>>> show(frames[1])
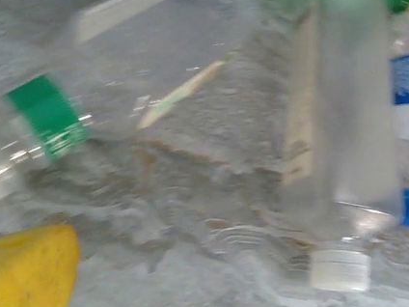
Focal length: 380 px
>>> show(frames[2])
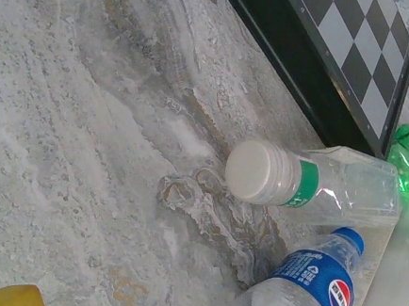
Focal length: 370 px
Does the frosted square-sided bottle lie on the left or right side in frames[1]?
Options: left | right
right
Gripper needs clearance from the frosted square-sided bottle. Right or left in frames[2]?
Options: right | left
left
